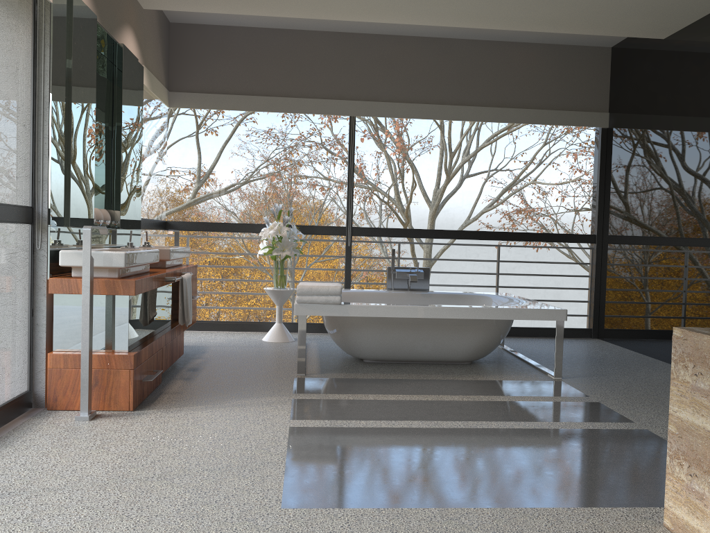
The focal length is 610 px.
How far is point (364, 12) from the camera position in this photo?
4.96 metres

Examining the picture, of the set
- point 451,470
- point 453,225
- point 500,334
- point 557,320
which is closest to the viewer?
point 451,470

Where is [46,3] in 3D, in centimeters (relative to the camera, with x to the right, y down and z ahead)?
(-163, -136, 324)

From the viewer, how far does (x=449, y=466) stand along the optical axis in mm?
2642

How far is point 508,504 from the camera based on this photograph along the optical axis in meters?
2.28

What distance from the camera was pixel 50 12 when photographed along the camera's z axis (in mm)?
3248

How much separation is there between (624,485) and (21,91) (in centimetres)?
559

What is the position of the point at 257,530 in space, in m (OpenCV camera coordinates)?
(-0.32, 0.89, 2.02)

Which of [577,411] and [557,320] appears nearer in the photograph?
[577,411]

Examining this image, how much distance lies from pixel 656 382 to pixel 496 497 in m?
2.63

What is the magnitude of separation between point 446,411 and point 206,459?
1.45 metres

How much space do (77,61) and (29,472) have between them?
7.57 ft

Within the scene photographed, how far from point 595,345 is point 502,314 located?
2.11m

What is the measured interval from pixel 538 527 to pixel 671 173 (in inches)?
159

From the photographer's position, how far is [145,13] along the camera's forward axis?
509 centimetres

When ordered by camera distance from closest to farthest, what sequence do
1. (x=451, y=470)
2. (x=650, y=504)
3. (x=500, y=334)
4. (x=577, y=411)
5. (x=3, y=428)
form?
(x=650, y=504) → (x=451, y=470) → (x=3, y=428) → (x=577, y=411) → (x=500, y=334)

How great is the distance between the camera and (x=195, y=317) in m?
5.08

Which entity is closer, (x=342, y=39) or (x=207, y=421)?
(x=207, y=421)

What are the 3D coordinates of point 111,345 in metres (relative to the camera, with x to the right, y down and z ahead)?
(-1.33, 0.46, 3.35)

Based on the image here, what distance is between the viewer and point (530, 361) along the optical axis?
4.97m

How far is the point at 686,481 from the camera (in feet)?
6.61

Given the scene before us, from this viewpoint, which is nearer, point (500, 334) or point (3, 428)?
point (3, 428)

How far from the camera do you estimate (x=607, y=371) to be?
4.74 metres
